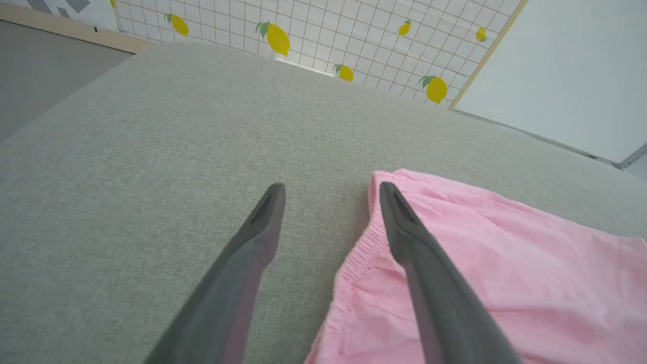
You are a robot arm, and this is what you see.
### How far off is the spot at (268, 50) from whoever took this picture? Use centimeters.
Its depth is about 86.3cm.

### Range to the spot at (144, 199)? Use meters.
0.185m, roughly.

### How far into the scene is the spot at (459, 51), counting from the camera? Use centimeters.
About 79.7cm.

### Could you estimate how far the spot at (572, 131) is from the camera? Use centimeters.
Around 113.0cm.

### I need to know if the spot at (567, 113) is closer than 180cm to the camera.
yes

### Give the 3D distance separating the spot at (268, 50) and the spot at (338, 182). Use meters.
Estimated: 0.789m.

